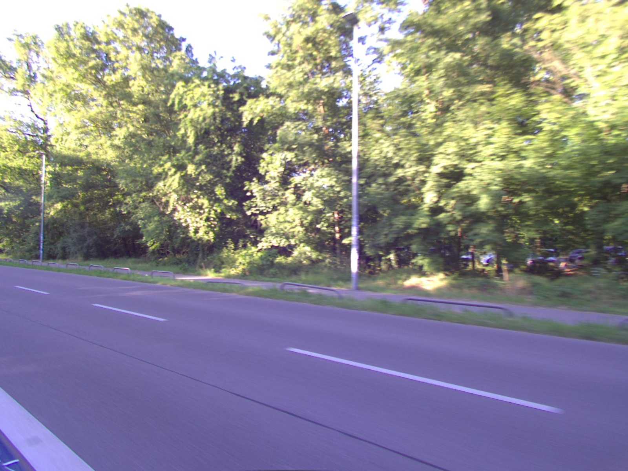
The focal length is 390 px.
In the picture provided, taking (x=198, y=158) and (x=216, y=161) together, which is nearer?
(x=216, y=161)

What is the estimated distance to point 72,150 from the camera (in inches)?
1059

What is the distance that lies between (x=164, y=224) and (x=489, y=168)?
48.5ft

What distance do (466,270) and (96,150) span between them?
28.1m

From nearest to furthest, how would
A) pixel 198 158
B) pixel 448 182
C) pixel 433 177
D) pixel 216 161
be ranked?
pixel 448 182, pixel 433 177, pixel 216 161, pixel 198 158

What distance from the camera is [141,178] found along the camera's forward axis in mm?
20567

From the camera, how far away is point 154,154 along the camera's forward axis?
21208 mm

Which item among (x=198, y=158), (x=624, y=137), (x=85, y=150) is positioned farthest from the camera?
(x=85, y=150)

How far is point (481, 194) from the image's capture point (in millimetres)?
12184

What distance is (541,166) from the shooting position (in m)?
10.9

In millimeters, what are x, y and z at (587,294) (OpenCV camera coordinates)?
(6910, 1467, 10389)

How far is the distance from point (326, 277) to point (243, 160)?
26.7 feet

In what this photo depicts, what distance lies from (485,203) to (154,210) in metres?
16.3

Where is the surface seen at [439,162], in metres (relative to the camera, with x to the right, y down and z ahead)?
(3.88, -2.19, 12.41)

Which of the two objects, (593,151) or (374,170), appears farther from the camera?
(374,170)

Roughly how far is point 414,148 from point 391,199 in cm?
165

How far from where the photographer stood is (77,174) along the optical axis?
28.3m

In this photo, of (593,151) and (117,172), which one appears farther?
(117,172)

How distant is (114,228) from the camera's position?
3233 cm

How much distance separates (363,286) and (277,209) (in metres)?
8.18

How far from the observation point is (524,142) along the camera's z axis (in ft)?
36.5

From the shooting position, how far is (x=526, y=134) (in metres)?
11.3

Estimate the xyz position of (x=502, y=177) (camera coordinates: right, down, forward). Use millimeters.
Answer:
(5353, -1613, 11500)
